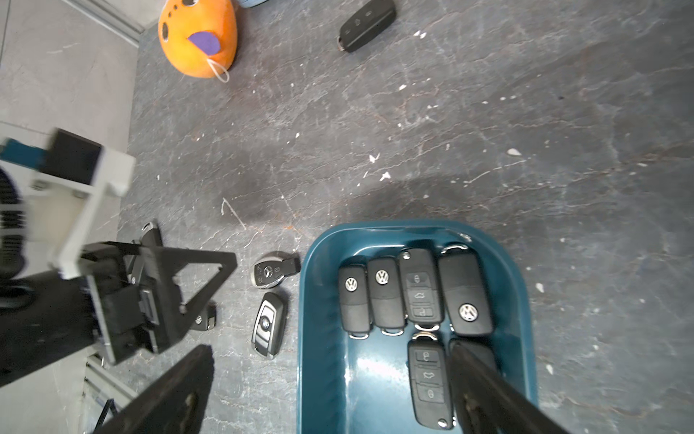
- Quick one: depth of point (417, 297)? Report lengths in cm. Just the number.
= 21.7
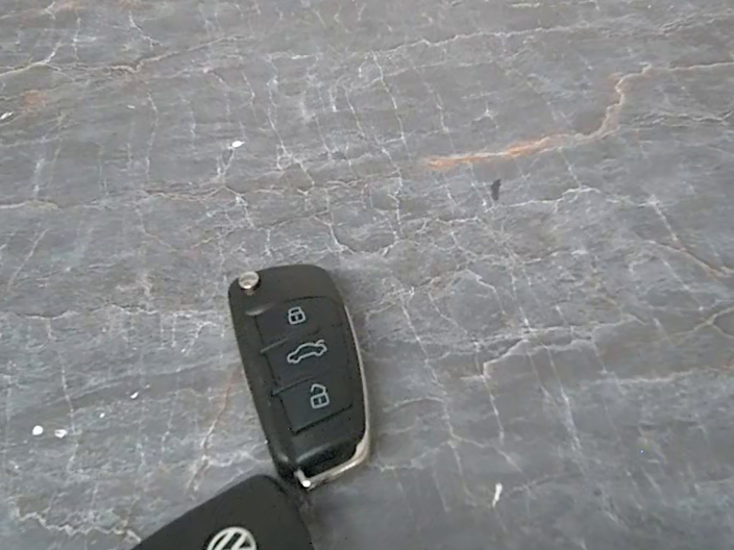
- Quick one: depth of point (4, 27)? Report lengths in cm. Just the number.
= 37.4
